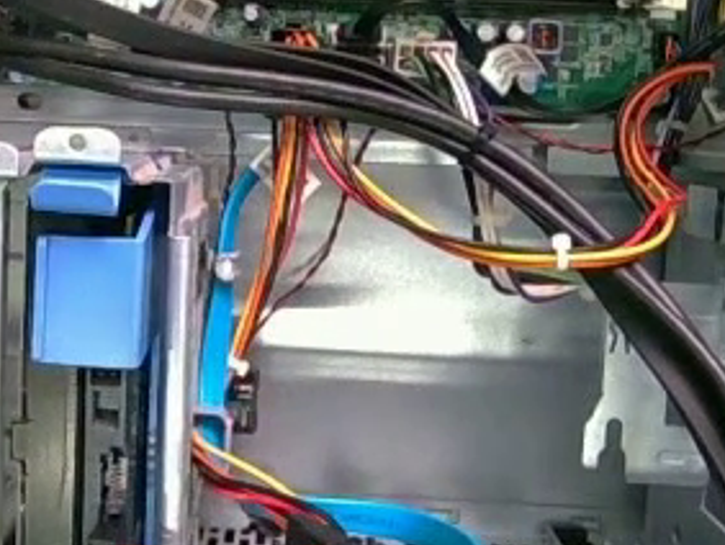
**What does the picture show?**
It shows the inside of a computer case, with black and multicoloured cables, a flat blue cable, a blue latch and part of a green circuit board.

**please estimate depth for the spot at pixel [543, 368]
No need to be exact.**
I'd say 15 in.

**Ranking the spot at pixel [88, 314] and the spot at pixel [708, 422] by distance from the camera, which comes out farther?**
The spot at pixel [708, 422] is farther.

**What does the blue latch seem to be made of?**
Plastic

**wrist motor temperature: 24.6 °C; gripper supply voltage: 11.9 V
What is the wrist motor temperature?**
24.6 °C

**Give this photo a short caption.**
Cables inside a computer case

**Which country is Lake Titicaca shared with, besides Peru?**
Lake Titicaca is shared between Peru and Bolivia.

